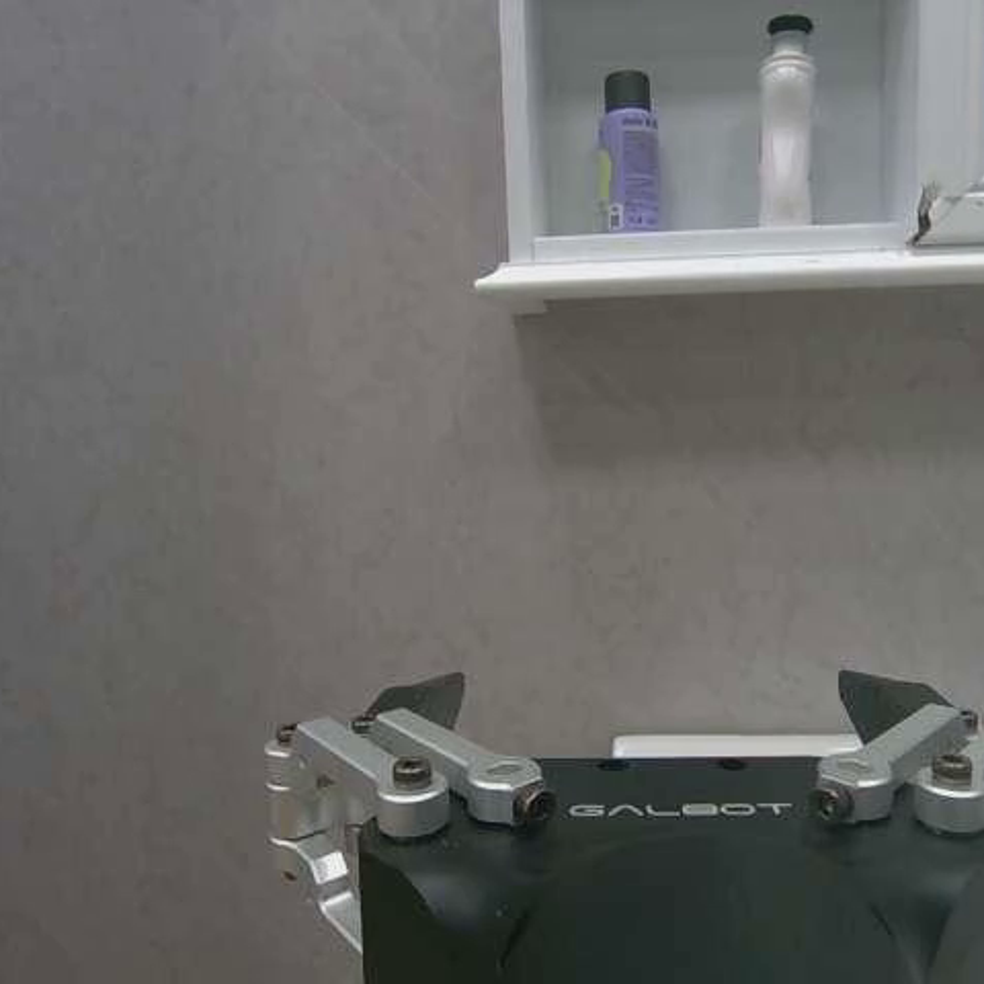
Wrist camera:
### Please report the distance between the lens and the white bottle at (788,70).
Around 21.3 in.

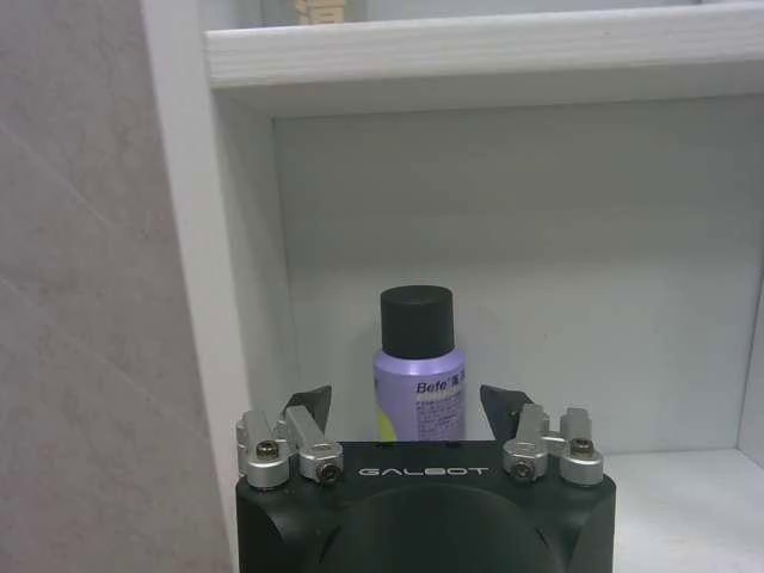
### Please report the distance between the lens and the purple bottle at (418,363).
Around 8.0 in.

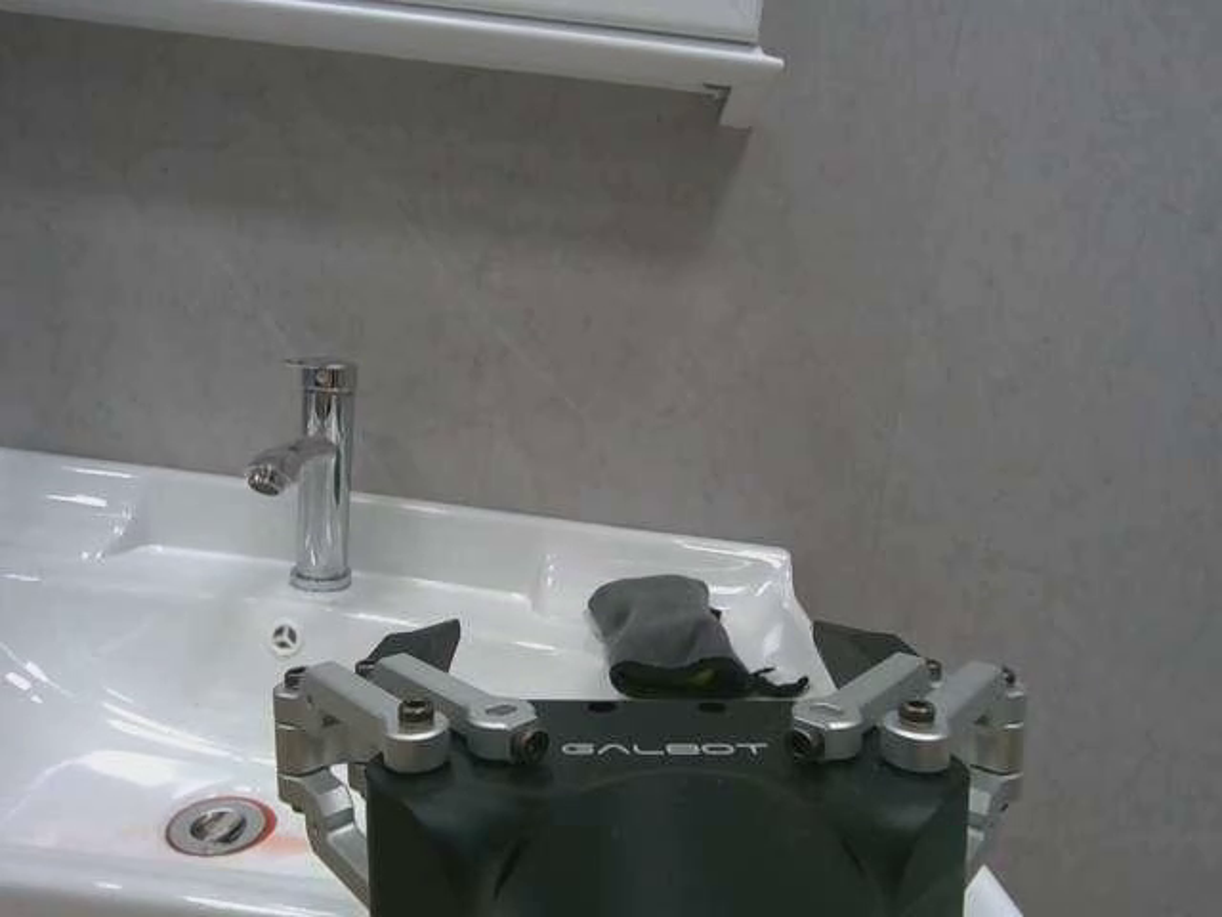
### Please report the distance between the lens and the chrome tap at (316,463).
Around 23.0 in.

